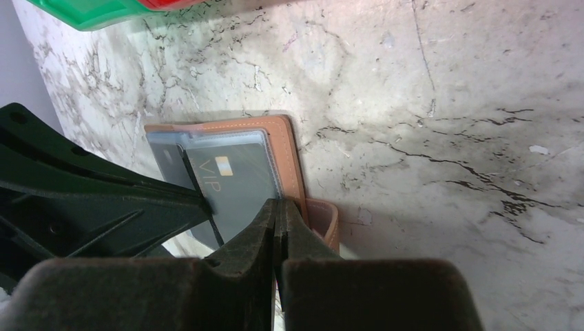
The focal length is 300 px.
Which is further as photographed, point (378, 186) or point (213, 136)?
point (213, 136)

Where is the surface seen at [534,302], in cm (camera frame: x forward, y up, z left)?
(8.9, -4.1, -7.2)

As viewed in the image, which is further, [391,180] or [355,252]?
[355,252]

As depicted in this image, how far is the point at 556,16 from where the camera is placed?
0.065 meters

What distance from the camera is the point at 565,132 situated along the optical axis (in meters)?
0.071

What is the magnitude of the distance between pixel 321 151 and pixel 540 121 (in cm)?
7.4

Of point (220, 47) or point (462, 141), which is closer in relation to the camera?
point (462, 141)

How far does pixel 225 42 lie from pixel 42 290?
13.9cm

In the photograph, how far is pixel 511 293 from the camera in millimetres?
93

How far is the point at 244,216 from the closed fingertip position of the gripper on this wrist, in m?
0.037

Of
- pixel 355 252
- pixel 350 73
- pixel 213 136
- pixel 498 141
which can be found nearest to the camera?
pixel 498 141

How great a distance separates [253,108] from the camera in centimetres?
15.0

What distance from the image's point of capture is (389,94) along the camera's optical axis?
0.098 meters

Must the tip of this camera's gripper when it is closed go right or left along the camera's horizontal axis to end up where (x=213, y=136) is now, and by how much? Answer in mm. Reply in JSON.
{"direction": "left", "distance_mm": 40}

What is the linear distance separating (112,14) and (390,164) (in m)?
0.152

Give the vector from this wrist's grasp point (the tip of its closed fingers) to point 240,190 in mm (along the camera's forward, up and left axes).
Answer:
(21, 5, 24)

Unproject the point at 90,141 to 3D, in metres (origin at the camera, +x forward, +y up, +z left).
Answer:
(0.451, 0.040, 0.311)

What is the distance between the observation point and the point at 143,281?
0.032 m

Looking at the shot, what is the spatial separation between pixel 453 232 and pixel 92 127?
46.2 centimetres

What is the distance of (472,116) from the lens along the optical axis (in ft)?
0.274

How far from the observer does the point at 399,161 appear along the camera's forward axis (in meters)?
0.104

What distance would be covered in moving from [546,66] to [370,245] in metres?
0.085

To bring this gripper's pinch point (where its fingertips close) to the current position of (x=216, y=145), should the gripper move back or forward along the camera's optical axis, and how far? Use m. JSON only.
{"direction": "forward", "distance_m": 0.022}

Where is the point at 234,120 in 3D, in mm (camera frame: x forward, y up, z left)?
(157, 25, 31)

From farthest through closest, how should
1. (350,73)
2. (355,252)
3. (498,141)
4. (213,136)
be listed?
1. (213,136)
2. (355,252)
3. (350,73)
4. (498,141)

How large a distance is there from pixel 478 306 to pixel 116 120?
13.83 inches

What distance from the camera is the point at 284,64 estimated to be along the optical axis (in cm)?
12.6
